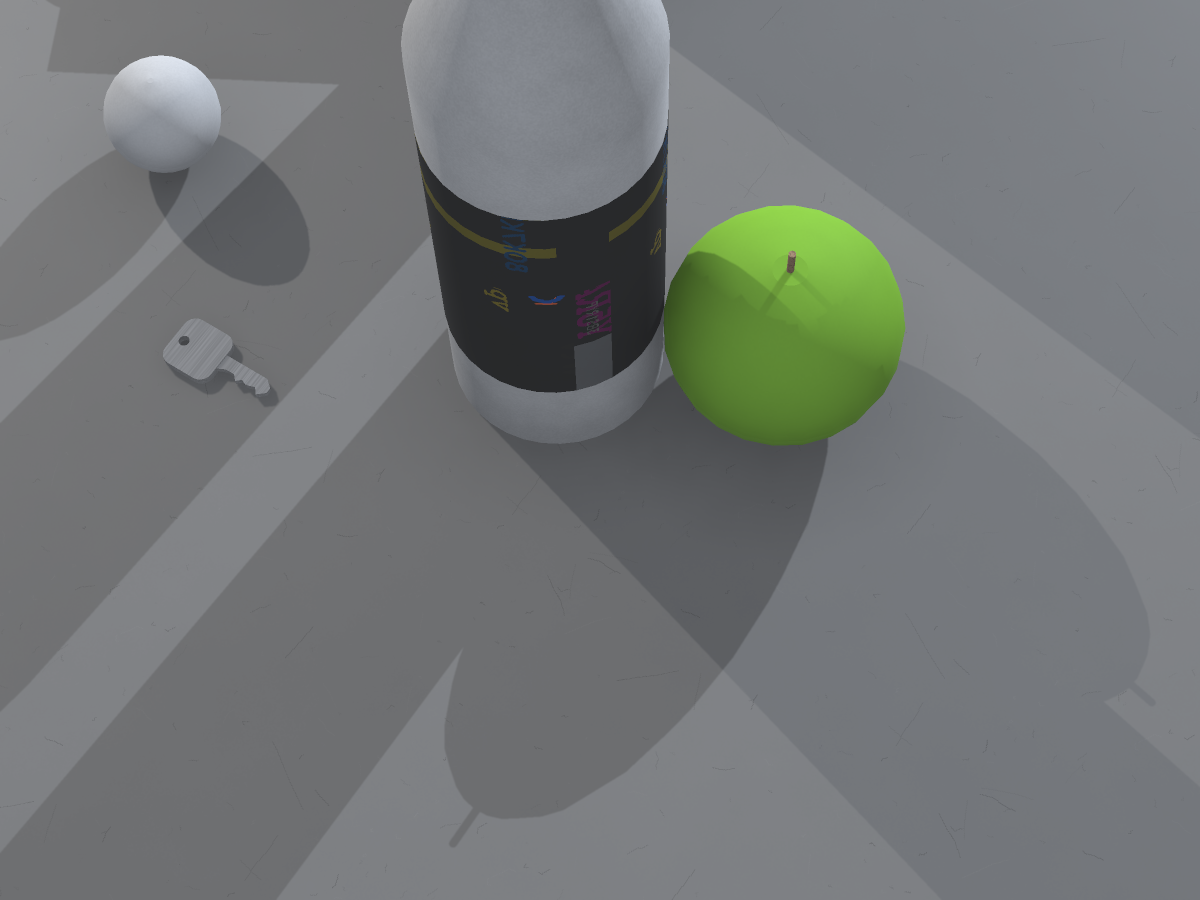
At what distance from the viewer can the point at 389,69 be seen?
0.830m

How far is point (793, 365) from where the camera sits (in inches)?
27.49

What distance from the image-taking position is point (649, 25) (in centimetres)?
59.4

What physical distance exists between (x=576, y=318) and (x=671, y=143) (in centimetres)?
15.7

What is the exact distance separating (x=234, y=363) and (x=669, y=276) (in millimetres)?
161

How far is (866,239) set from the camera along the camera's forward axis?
724mm

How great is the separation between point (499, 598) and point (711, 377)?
0.348ft

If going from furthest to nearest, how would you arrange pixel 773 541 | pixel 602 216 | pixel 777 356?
pixel 773 541
pixel 777 356
pixel 602 216

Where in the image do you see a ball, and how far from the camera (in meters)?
(162,114), 0.776 meters

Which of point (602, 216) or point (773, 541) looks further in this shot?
point (773, 541)

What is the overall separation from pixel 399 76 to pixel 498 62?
0.262 m

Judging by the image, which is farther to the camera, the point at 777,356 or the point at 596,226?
the point at 777,356

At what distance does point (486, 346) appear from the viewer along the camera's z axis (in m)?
0.708

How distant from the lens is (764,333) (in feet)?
2.288

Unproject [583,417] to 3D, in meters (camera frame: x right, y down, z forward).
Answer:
(-0.006, -0.011, 0.744)

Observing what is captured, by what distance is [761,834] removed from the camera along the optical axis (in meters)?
0.698

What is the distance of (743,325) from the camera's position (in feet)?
2.294

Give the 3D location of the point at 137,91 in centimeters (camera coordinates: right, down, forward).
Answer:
(-16.7, -12.9, 77.6)
